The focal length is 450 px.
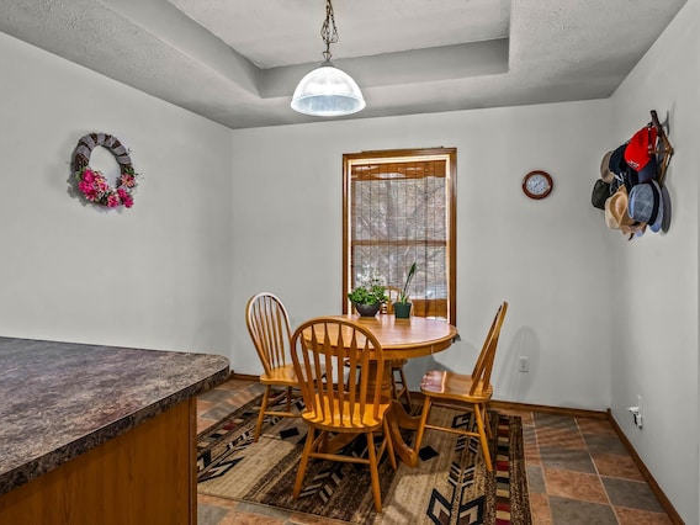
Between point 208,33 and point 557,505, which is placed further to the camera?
point 208,33

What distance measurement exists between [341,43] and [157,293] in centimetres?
222

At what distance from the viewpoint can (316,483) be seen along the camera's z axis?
7.88 feet

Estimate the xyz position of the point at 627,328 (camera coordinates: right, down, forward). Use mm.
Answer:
(1771, 420, 2845)

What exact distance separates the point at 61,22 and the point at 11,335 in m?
1.59

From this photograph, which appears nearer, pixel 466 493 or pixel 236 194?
pixel 466 493

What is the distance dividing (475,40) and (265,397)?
8.84 feet

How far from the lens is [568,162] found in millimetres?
3358

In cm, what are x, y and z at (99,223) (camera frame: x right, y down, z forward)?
(-160, -25, 294)

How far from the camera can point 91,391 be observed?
109 cm

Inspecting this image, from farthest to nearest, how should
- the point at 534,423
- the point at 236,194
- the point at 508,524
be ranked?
1. the point at 236,194
2. the point at 534,423
3. the point at 508,524

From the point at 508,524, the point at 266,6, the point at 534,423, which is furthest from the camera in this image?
the point at 534,423

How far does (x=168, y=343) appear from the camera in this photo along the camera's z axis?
11.6 ft

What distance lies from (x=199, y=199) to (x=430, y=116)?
2045 mm

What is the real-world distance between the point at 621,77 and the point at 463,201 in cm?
132

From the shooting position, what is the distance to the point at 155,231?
3410 mm

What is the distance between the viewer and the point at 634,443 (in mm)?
2663

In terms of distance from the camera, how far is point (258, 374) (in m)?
4.22

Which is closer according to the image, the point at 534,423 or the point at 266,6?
the point at 266,6

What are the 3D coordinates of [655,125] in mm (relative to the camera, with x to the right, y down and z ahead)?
(1508, -679, 2203)

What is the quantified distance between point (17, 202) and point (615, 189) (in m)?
3.42

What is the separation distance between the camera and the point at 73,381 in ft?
3.83

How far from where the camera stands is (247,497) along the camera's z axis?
230 centimetres
